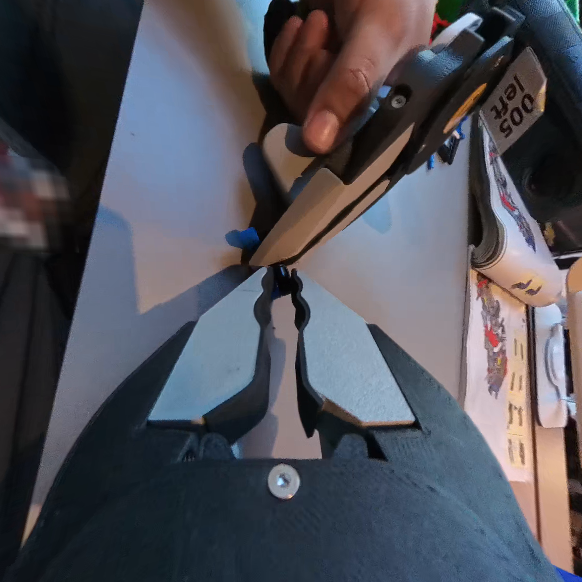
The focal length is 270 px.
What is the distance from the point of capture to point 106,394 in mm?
115

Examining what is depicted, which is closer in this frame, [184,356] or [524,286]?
[184,356]

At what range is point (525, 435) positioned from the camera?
37.3 cm

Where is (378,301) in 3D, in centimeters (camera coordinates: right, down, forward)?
(7.4, 0.9, 23.0)

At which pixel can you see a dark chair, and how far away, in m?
[566,83], 0.121 m

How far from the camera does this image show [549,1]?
125 mm

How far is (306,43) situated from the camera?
140 millimetres

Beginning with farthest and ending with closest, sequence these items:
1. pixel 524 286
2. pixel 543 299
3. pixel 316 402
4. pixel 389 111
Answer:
pixel 543 299 > pixel 524 286 > pixel 389 111 > pixel 316 402

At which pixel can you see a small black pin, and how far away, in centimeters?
(281,274), 14.5 centimeters

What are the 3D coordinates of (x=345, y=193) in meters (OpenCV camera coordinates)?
(0.025, -0.045, 0.126)

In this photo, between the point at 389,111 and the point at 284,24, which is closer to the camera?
the point at 389,111

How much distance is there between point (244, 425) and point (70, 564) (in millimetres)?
39

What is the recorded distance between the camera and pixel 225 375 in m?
0.074

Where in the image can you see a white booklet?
(514, 248)

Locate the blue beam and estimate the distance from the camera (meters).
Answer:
(246,237), 0.155 meters

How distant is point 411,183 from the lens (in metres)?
0.277

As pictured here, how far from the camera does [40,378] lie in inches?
4.57

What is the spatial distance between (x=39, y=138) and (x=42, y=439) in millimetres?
145

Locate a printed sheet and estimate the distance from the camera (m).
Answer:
(491, 341), 0.336 m

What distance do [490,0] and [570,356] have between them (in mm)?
633

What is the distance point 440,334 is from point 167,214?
0.276 m

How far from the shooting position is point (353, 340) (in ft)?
0.291
